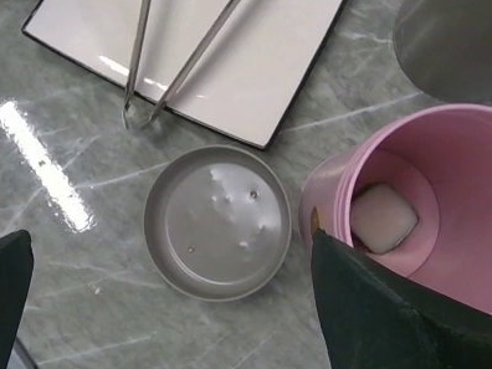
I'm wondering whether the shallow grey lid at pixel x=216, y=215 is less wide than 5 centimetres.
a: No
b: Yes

a: No

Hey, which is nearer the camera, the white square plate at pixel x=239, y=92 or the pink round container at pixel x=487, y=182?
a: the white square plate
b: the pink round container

b: the pink round container

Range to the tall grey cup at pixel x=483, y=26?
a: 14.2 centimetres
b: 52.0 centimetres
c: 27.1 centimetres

c: 27.1 centimetres

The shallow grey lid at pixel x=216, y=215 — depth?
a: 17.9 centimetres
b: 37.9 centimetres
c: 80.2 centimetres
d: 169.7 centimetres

b: 37.9 centimetres

